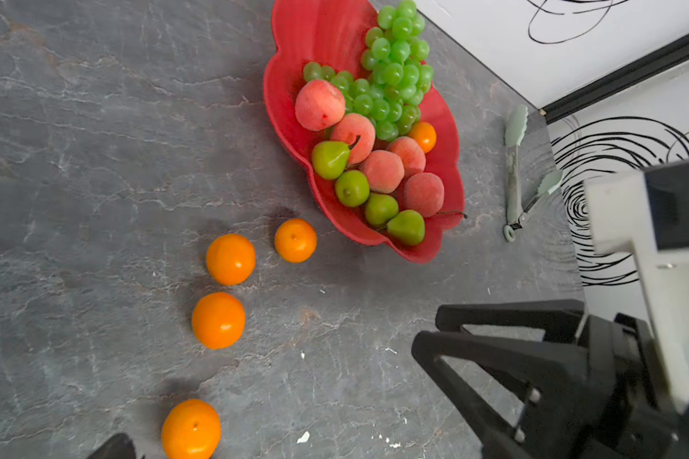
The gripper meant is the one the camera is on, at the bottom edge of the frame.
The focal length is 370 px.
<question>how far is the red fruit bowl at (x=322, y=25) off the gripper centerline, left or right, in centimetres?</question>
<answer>1.3 centimetres to the right</answer>
